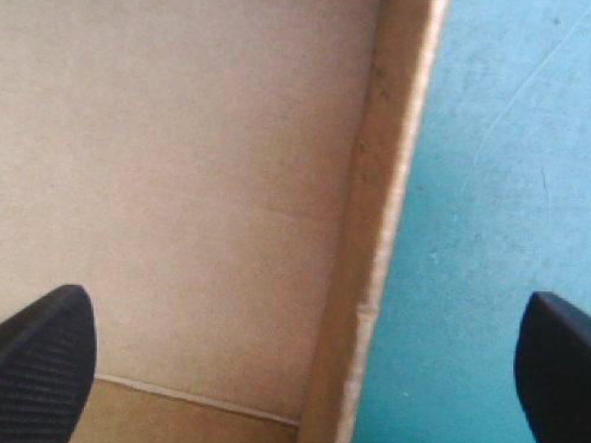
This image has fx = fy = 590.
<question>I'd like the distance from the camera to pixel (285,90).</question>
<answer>Approximately 21.5 cm.</answer>
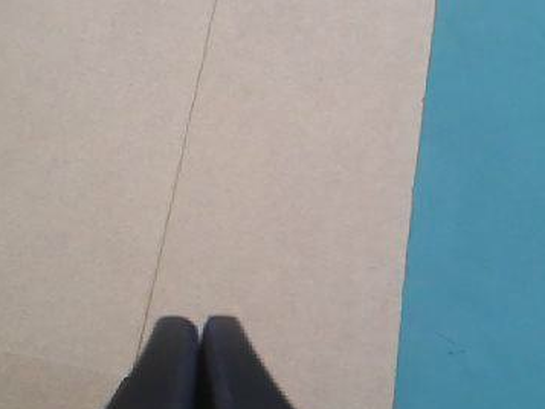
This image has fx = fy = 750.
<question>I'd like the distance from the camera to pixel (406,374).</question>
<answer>Approximately 30.5 cm.</answer>
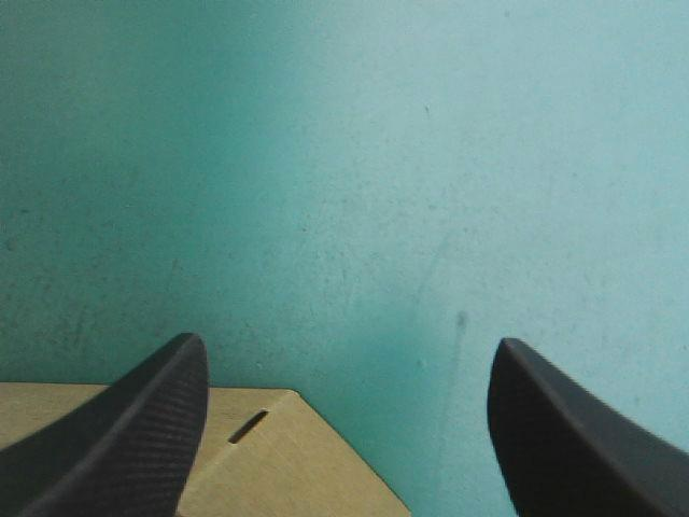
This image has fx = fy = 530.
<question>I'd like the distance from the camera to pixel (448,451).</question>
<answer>Approximately 32.4 cm.</answer>
